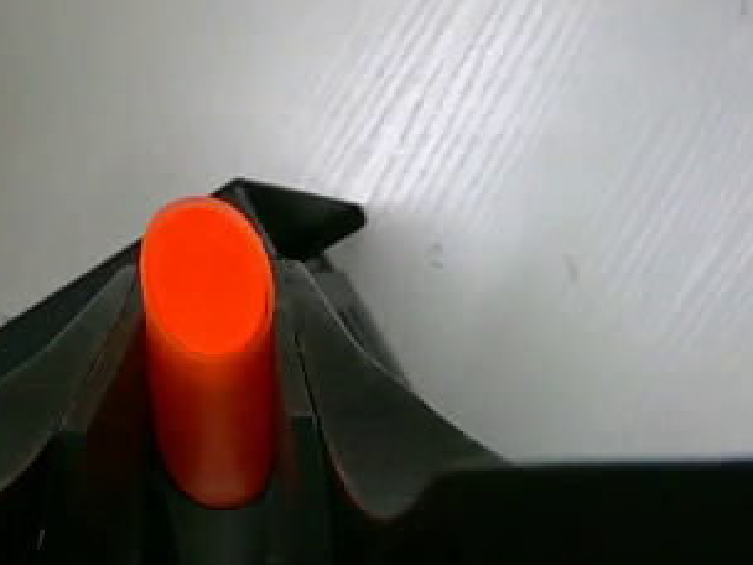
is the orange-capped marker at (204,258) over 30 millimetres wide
No.
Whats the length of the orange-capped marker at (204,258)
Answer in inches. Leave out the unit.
1.5
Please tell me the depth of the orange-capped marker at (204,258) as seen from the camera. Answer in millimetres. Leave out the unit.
121
